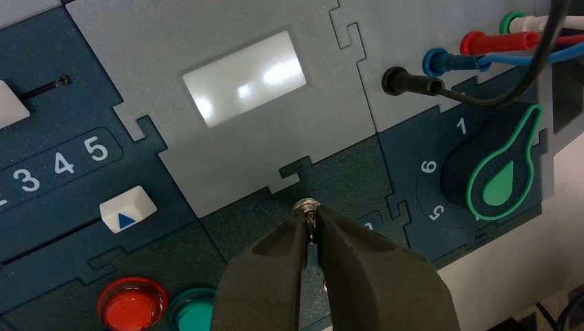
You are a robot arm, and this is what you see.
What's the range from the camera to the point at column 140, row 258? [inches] Maybe 5.7in.
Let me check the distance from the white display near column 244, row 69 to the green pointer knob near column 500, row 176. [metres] Approximately 0.141m.
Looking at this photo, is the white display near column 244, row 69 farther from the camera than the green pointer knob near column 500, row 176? no
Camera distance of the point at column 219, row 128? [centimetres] 13.3cm, roughly.
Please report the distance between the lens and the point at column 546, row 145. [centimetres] Somewhere near 18.4cm.
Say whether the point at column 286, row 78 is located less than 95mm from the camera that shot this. no
